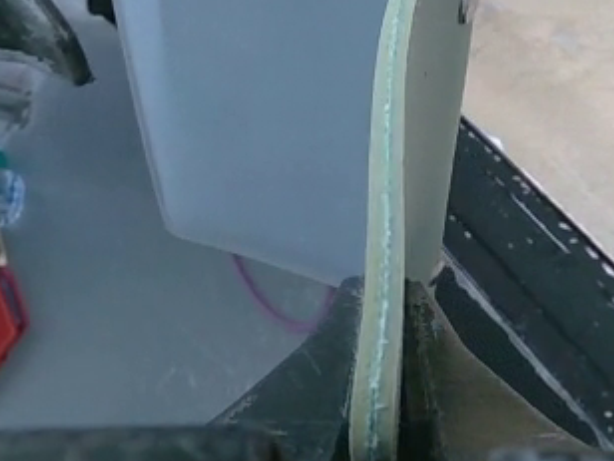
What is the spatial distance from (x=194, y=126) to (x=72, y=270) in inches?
22.87

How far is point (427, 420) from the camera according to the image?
0.083 m

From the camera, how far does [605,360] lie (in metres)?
0.376

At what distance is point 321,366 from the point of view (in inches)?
3.96

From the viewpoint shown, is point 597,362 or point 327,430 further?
point 597,362

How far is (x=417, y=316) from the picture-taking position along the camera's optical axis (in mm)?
120

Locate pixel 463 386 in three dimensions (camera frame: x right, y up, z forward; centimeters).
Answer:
(1.9, -1.8, 9.2)

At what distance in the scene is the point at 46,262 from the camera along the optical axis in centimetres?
73.1

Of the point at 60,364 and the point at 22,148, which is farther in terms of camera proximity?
the point at 22,148

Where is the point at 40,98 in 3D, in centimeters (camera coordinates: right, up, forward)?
(-25.4, 12.7, 78.0)

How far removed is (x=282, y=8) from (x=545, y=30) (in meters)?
0.338

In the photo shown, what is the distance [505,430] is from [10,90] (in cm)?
79.8

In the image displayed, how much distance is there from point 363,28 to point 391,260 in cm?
4.4

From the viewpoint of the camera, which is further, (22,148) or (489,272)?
(22,148)

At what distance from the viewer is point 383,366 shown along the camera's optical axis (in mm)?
93

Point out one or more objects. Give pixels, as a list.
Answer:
- cover (413,92)

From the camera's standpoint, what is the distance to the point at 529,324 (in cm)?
40.7

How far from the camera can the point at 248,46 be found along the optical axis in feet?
0.436
